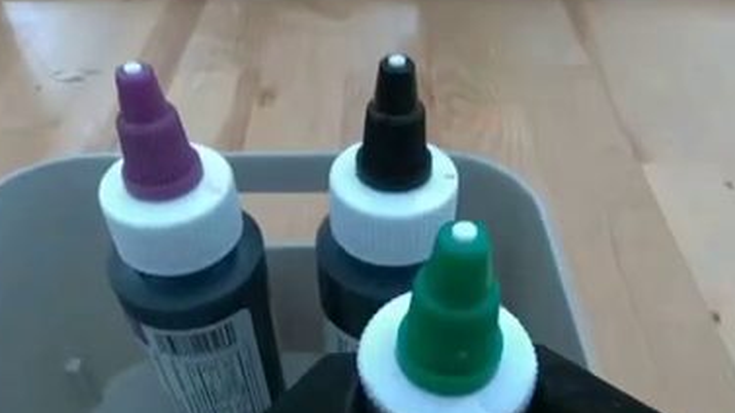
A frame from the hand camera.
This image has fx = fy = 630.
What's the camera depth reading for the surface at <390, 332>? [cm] It's 9.4 cm away.
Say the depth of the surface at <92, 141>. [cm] I'd estimate 31.0 cm.
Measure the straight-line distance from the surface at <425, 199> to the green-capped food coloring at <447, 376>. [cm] Straight line: 4.8 cm.
